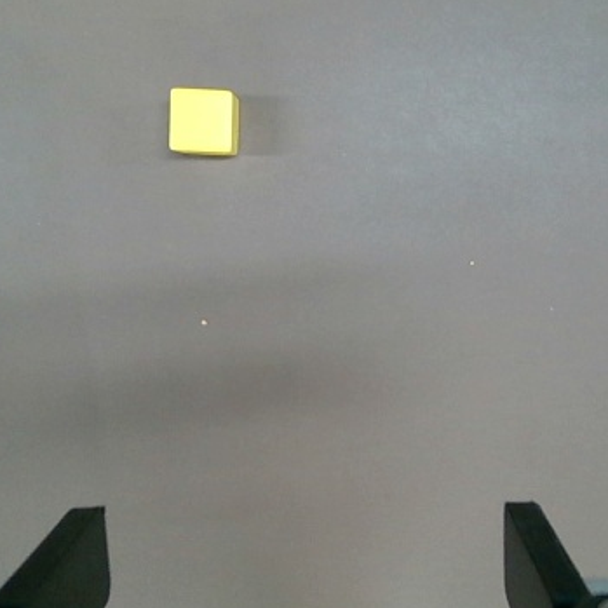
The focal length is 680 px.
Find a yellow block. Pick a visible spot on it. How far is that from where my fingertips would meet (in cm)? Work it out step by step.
Where the fingertips would meet: pixel (306, 516), depth ≈ 16.4 cm
Yellow block: pixel (201, 112), depth ≈ 53.9 cm
Ahead = object depth − fingertip depth = 53.9 − 16.4 = 37.5 cm
Right of the fingertips ≈ -10.9 cm
Down from the fingertips ≈ -18.7 cm
Straight-line distance = √(ahead² + right² + down²) = √(37.5² + (-10.9)² + (-18.7)²) = 43.3 cm
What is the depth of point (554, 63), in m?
0.575
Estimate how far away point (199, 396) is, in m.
0.621
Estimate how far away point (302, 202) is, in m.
0.596
